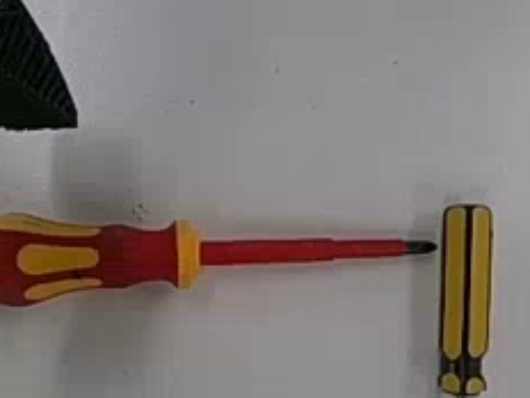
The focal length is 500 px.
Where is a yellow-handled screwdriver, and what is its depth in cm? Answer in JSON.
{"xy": [467, 223], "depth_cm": 19.9}
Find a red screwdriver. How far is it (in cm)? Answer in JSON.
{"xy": [12, 259], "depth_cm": 16.4}
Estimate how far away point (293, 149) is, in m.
0.208
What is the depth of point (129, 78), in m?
0.199
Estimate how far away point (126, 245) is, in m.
0.175
